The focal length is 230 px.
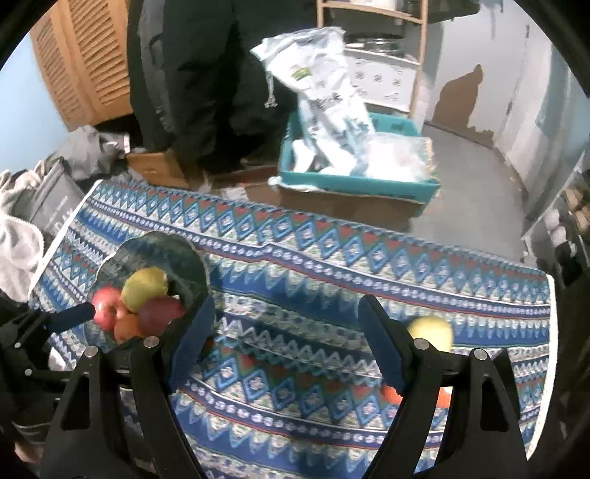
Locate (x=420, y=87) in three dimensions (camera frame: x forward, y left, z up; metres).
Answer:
(0.681, -0.577, 0.643)

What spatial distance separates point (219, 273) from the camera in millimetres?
323

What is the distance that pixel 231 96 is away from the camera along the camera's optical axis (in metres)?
0.506

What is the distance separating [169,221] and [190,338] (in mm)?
350

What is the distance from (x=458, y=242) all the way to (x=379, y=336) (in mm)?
896

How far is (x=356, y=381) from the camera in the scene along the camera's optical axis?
0.228m

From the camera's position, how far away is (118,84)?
484 millimetres

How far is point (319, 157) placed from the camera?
1.637ft

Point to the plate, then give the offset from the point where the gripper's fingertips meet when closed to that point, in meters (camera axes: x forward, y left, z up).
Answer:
[162, 251], offset (0.189, 0.193, 0.017)

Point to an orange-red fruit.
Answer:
(392, 394)

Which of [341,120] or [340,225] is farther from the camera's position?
[341,120]

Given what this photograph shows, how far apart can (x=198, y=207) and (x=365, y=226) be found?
0.918 feet

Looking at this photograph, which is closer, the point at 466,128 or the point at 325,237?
the point at 325,237

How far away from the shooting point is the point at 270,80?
37.1 cm

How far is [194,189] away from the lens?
2.974 feet

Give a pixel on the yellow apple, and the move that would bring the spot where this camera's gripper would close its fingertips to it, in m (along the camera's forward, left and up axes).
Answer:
[431,329], offset (0.073, -0.163, -0.066)

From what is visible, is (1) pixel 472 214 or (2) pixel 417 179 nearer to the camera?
(2) pixel 417 179

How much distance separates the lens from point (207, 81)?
40.7cm

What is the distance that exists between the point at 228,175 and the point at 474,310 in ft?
2.581

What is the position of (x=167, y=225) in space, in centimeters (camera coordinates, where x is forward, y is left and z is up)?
(37.7, 21.6, 2.4)
